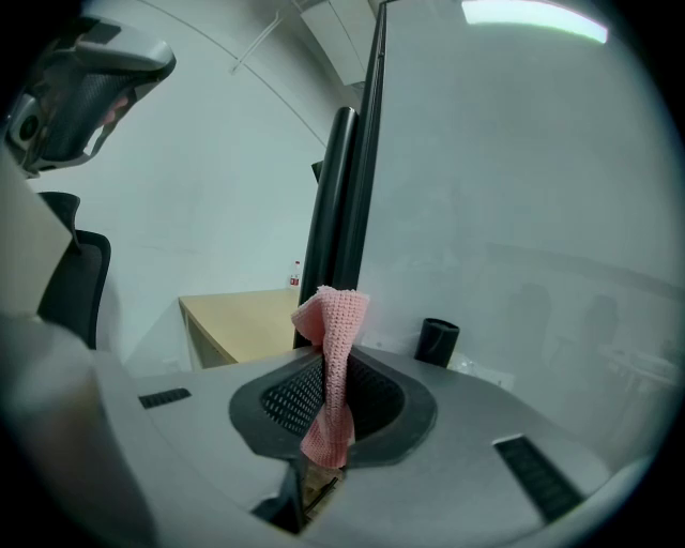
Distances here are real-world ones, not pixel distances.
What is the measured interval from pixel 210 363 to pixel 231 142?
47.28 inches

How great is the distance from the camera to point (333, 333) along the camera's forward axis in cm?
9.4

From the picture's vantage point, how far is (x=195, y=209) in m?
0.583

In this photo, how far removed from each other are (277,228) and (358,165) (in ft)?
3.521

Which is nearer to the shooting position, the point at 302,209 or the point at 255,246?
the point at 255,246

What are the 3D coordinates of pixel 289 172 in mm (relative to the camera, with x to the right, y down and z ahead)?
(-378, -716, 1061)

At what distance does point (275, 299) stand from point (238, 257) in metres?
0.325

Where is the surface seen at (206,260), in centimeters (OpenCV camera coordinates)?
(-67.2, -4.8, 67.3)

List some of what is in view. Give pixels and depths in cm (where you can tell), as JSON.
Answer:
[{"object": "worktop", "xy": [238, 319], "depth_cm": 54.8}, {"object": "cloth", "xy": [336, 321], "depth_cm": 9.5}, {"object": "whiteboard", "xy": [514, 214]}]

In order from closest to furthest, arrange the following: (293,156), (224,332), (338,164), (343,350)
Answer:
1. (343,350)
2. (338,164)
3. (224,332)
4. (293,156)

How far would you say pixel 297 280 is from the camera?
126.4 centimetres

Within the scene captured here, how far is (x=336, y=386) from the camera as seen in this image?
0.089 meters

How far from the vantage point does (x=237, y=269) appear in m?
0.841

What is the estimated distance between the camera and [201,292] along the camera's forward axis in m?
0.667

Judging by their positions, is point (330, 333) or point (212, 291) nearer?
point (330, 333)

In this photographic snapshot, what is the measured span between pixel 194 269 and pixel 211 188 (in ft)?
1.322

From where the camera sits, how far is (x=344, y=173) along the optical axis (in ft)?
0.389

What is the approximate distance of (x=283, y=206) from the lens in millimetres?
1076
